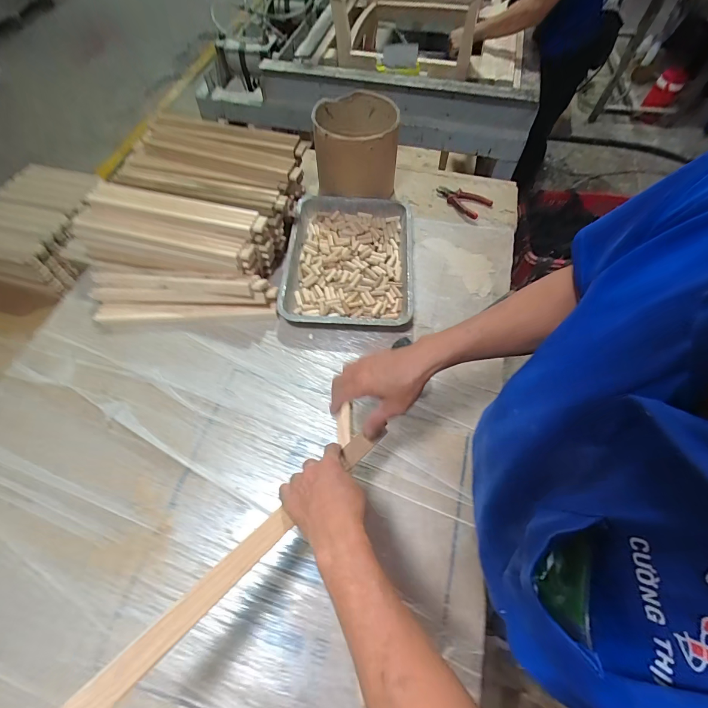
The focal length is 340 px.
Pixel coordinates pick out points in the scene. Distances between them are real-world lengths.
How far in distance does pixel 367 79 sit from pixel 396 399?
3.954 feet

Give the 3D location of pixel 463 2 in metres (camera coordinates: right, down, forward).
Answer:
(0.378, -1.213, 1.180)

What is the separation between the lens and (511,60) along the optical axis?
1.18 m

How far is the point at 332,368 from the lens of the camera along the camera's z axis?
72.0 centimetres

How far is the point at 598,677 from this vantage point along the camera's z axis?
0.19 meters

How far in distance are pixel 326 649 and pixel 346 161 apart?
0.98 meters

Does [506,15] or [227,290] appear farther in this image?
[506,15]

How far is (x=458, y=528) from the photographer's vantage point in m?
0.58

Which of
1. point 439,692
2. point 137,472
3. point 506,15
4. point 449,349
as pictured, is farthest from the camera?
point 506,15

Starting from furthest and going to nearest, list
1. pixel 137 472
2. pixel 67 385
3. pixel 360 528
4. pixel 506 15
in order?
pixel 506 15 > pixel 67 385 > pixel 137 472 > pixel 360 528

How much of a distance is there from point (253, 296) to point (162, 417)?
0.30 meters

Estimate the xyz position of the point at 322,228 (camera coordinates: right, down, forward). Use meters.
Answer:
(-0.079, -0.317, 0.867)

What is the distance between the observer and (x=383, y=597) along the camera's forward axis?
1.003 ft

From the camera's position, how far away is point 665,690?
0.514ft

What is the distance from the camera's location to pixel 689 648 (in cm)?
16.1

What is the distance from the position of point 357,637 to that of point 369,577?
0.146ft

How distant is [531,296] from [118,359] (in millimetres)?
774

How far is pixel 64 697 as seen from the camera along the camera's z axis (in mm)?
472

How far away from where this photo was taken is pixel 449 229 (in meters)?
0.92

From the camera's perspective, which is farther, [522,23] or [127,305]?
[522,23]

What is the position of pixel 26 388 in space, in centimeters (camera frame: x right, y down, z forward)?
(-65.2, 6.8, 68.1)

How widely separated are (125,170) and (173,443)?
625 mm

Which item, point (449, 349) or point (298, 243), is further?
point (298, 243)
